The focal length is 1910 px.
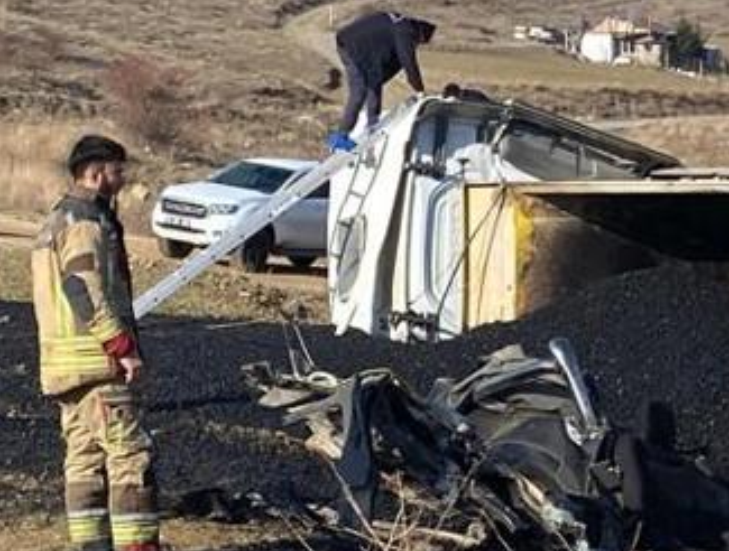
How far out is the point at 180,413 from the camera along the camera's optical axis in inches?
400

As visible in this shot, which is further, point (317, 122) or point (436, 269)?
point (317, 122)

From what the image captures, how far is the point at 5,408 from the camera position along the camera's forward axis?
34.1 ft

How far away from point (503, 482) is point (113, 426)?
1.72 m

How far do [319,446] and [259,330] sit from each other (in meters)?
4.99

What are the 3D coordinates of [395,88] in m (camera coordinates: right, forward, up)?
(0.77, 46.25, 4.51)

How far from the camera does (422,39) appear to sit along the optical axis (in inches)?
584

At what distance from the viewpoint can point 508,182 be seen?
41.4 feet

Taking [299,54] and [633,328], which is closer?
[633,328]

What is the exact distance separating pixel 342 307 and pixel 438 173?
1152 mm

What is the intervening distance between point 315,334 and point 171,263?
342 inches

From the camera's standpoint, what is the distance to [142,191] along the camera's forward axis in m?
32.4

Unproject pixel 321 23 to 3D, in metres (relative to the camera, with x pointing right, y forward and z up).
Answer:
(-1.53, 70.37, 9.20)

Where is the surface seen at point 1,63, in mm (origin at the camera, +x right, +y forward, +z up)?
(-9033, 48913, 5284)

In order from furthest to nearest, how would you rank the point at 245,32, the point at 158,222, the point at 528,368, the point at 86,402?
the point at 245,32 → the point at 158,222 → the point at 528,368 → the point at 86,402

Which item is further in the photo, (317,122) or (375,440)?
(317,122)

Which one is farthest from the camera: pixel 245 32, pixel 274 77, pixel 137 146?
pixel 245 32

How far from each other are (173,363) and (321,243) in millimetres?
11235

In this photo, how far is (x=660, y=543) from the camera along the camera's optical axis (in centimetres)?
855

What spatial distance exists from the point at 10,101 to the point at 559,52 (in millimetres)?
36512

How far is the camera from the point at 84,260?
23.6 ft

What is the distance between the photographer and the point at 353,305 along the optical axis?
13.1m

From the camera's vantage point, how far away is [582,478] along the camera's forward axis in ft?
27.3
